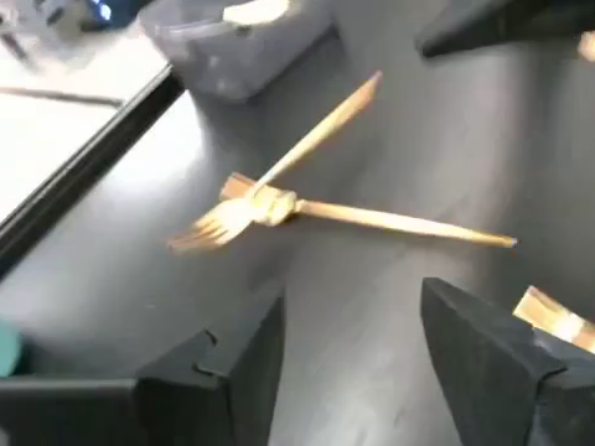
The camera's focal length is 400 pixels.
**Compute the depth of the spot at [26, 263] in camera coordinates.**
Approximately 37.4 centimetres.

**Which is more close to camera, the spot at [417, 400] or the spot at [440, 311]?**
The spot at [440, 311] is closer.

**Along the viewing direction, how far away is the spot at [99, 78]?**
Approximately 258.5 centimetres.

